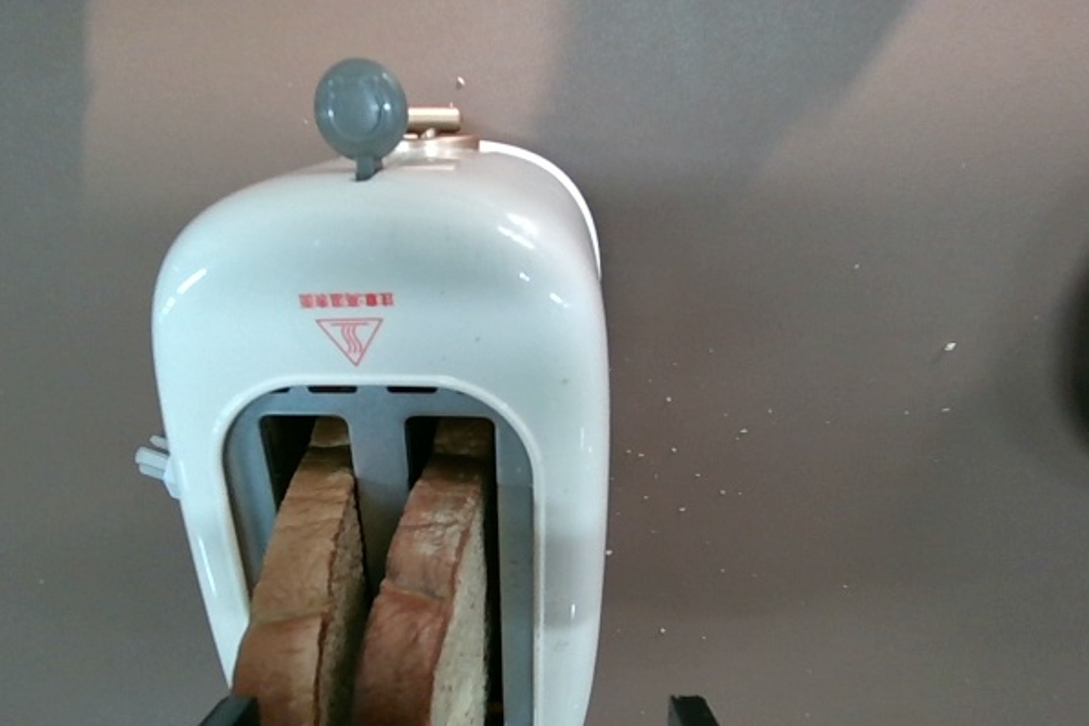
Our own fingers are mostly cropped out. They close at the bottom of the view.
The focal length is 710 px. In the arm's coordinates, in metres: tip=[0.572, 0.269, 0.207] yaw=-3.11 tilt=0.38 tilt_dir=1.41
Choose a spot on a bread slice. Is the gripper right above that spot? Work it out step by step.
Bread slice: at (418, 725)
Going straight down, the gripper lands at: (482, 614)
Offset right in the image ≈ -0.009 m
Offset up in the image ≈ 0.006 m, after correcting for the viewing angle (in raw pixels, the point is below the landing spot)
Image right, in the arm's axes = (cos(yaw), sin(yaw)) = (cos(-3.11), sin(-3.11)) = (-1.000, -0.032)
Image up, in the arm's axes = (-sin(yaw), cos(yaw)) = (0.032, -1.000)
Move = offset right · image right + offset up · image up = -0.009 · (-1.000, -0.032) + 0.006 · (0.032, -1.000) = (0.009, -0.006) m
Goal = tip + move = (0.572, 0.269) + (0.009, -0.006) = (0.581, 0.263) m
Distance to move = √(0.009² + (-0.006)²) = 0.011 m
Lined up (within 0.02 m)? 0.011 < 0.02, so yes
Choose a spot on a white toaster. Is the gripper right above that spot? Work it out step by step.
White toaster: at (405, 296)
Going straight down, the gripper lands at: (482, 614)
Offset right in the image ≈ -0.017 m
Offset up in the image ≈ 0.084 m
Image right, in the arm's axes = (cos(yaw), sin(yaw)) = (cos(-3.11), sin(-3.11)) = (-1.000, -0.032)
Image up, in the arm's axes = (-sin(yaw), cos(yaw)) = (0.032, -1.000)
Move = offset right · image right + offset up · image up = -0.017 · (-1.000, -0.032) + 0.084 · (0.032, -1.000) = (0.020, -0.083) m
Goal = tip + move = (0.572, 0.269) + (0.020, -0.083) = (0.592, 0.186) m
Distance to move = √(0.020² + (-0.083)²) = 0.085 m
Lined up (within 0.02 m)? 0.085 ≥ 0.02, so no
